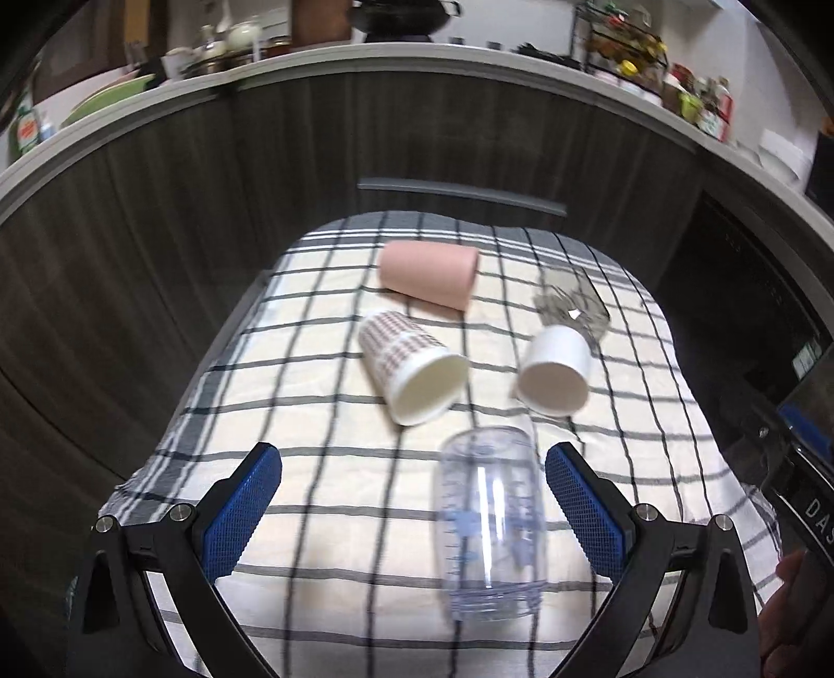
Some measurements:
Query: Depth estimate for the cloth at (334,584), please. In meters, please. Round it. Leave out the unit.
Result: 0.18
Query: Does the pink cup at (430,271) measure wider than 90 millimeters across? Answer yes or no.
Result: no
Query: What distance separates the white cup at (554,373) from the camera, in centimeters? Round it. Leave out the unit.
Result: 25
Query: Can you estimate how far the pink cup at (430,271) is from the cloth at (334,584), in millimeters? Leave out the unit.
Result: 303
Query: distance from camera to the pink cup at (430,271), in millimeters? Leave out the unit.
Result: 333
